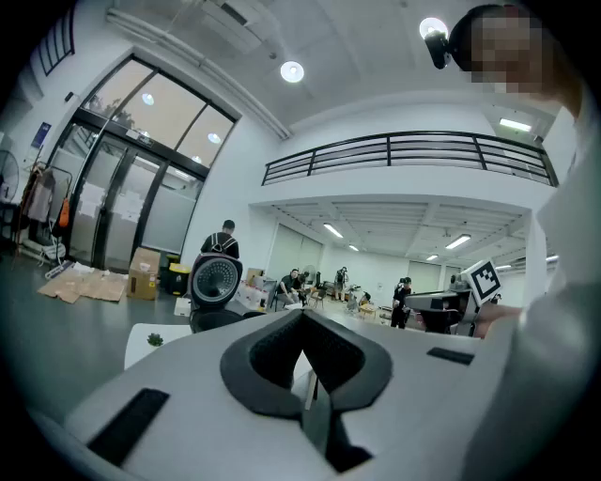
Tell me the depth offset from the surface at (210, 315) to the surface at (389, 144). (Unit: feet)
4
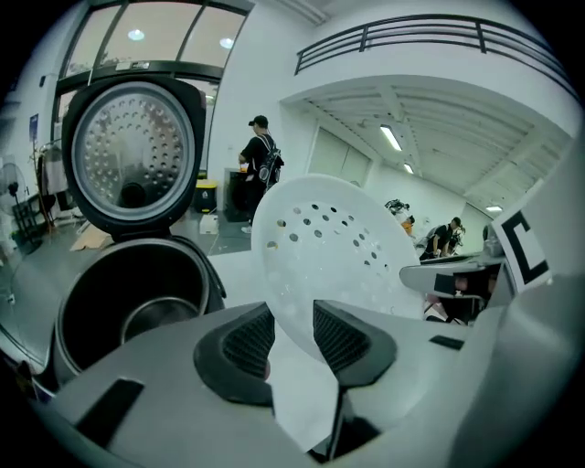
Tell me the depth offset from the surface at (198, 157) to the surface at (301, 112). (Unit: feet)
8
